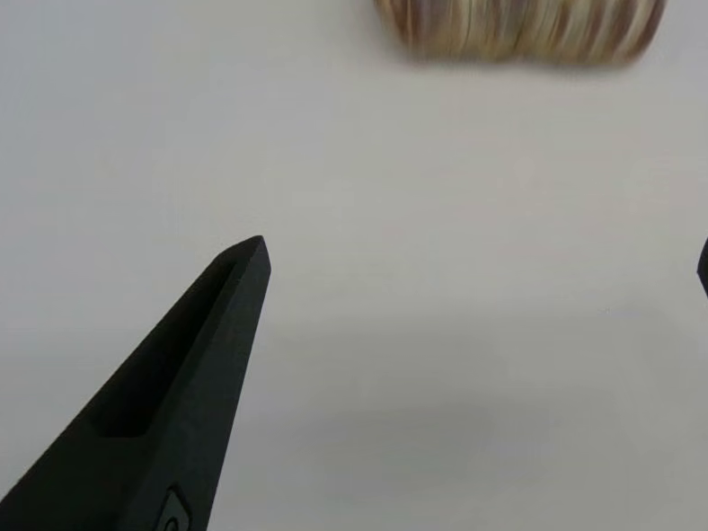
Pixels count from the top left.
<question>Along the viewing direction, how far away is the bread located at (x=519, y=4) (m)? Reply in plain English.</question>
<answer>From where the picture was taken, the bread located at (x=519, y=4) is about 0.278 metres away.</answer>
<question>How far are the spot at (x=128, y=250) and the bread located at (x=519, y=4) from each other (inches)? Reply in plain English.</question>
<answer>Measured in 3D, the distance from the spot at (x=128, y=250) to the bread located at (x=519, y=4) is 9.3 inches.</answer>
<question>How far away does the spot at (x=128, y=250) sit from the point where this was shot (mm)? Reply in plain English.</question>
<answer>The camera sees the spot at (x=128, y=250) at a depth of 324 millimetres.</answer>
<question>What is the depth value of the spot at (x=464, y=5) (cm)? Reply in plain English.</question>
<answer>From where the picture was taken, the spot at (x=464, y=5) is about 28.0 centimetres away.</answer>
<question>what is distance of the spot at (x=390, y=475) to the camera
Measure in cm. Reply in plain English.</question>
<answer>In this image, the depth of the spot at (x=390, y=475) is roughly 31.6 centimetres.</answer>
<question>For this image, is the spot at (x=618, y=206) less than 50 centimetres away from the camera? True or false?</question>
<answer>True.</answer>
